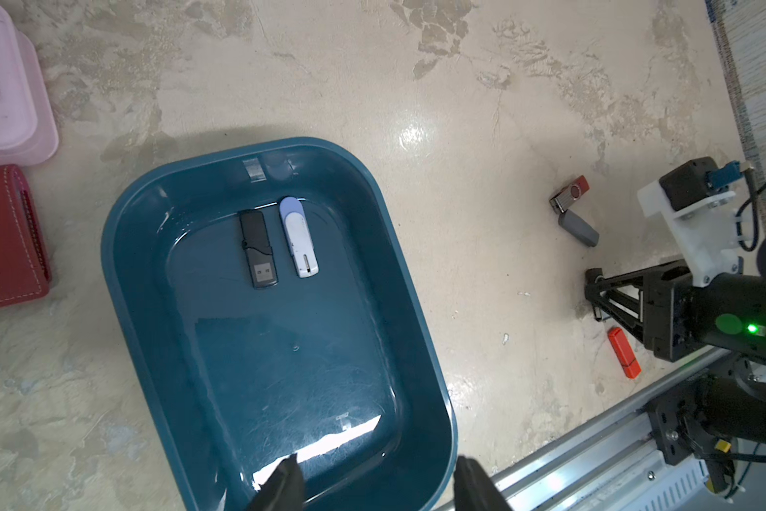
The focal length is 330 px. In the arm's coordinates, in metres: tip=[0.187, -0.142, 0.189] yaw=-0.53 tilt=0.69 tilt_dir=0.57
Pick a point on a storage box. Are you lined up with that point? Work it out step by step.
Storage box: at (282, 368)
Where the gripper would land, going straight down: (304, 388)
Gap right in the picture ≈ -0.017 m
Gap up in the picture ≈ 0.015 m
Picture right, in the arm's axes = (cos(yaw), sin(yaw)) = (cos(-0.53), sin(-0.53)) = (0.863, -0.506)
Picture up, in the arm's axes = (-sin(yaw), cos(yaw)) = (0.506, 0.863)
Move = gap right · picture right + gap up · picture up = -0.017 · (0.863, -0.506) + 0.015 · (0.506, 0.863) = (-0.007, 0.022) m
New position = tip + move = (0.187, -0.142) + (-0.007, 0.022) = (0.180, -0.120) m
Distance to move = √((-0.007)² + 0.022²) = 0.023 m
Lined up (within 0.02 m)? 0.023 ≥ 0.02, so no
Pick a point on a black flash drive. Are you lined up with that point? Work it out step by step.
Black flash drive: at (259, 248)
Where the gripper would land, going straight down: (304, 388)
Gap right in the picture ≈ -0.037 m
Gap up in the picture ≈ 0.098 m
Picture right, in the arm's axes = (cos(yaw), sin(yaw)) = (cos(-0.53), sin(-0.53)) = (0.863, -0.506)
Picture up, in the arm's axes = (-sin(yaw), cos(yaw)) = (0.506, 0.863)
Move = gap right · picture right + gap up · picture up = -0.037 · (0.863, -0.506) + 0.098 · (0.506, 0.863) = (0.018, 0.103) m
New position = tip + move = (0.187, -0.142) + (0.018, 0.103) = (0.205, -0.039) m
Distance to move = √(0.018² + 0.103²) = 0.105 m
Lined up (within 0.02 m)? 0.105 ≥ 0.02, so no
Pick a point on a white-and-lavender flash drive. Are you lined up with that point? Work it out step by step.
White-and-lavender flash drive: at (299, 238)
Where the gripper would land, going straight down: (304, 388)
Gap right in the picture ≈ -0.008 m
Gap up in the picture ≈ 0.107 m
Picture right, in the arm's axes = (cos(yaw), sin(yaw)) = (cos(-0.53), sin(-0.53)) = (0.863, -0.506)
Picture up, in the arm's axes = (-sin(yaw), cos(yaw)) = (0.506, 0.863)
Move = gap right · picture right + gap up · picture up = -0.008 · (0.863, -0.506) + 0.107 · (0.506, 0.863) = (0.047, 0.096) m
New position = tip + move = (0.187, -0.142) + (0.047, 0.096) = (0.234, -0.046) m
Distance to move = √(0.047² + 0.096²) = 0.107 m
Lined up (within 0.02 m)? 0.107 ≥ 0.02, so no
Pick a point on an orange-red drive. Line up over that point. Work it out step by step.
Orange-red drive: at (623, 352)
Where the gripper would land, going straight down: (304, 388)
Gap right in the picture ≈ 0.355 m
Gap up in the picture ≈ 0.019 m
Picture right, in the arm's axes = (cos(yaw), sin(yaw)) = (cos(-0.53), sin(-0.53)) = (0.863, -0.506)
Picture up, in the arm's axes = (-sin(yaw), cos(yaw)) = (0.506, 0.863)
Move = gap right · picture right + gap up · picture up = 0.355 · (0.863, -0.506) + 0.019 · (0.506, 0.863) = (0.316, -0.163) m
New position = tip + move = (0.187, -0.142) + (0.316, -0.163) = (0.503, -0.305) m
Distance to move = √(0.316² + (-0.163)²) = 0.356 m
Lined up already (within 0.02 m)? 0.356 ≥ 0.02, so no
